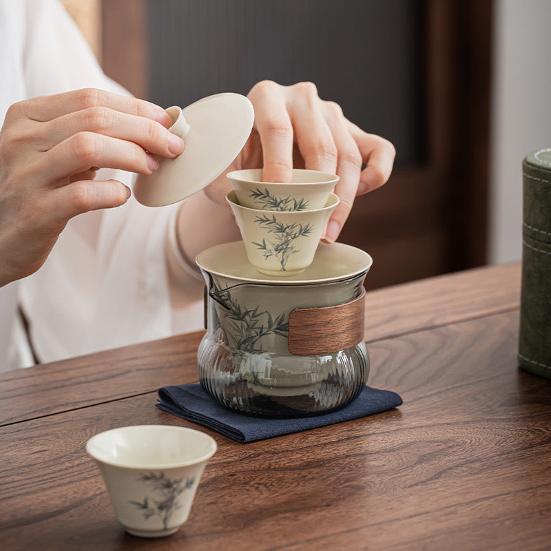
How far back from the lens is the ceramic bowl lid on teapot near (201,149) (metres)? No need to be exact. I'd estimate 0.65 metres.
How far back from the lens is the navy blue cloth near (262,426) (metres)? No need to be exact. I'd estimate 0.65 metres.
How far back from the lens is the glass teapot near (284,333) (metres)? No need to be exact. I'd estimate 0.65 metres.
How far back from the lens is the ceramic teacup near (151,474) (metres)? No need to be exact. I'd estimate 0.53 metres.
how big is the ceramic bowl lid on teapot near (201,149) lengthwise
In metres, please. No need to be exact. Around 0.08 metres long.
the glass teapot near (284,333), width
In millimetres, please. Best guess: 93 millimetres.
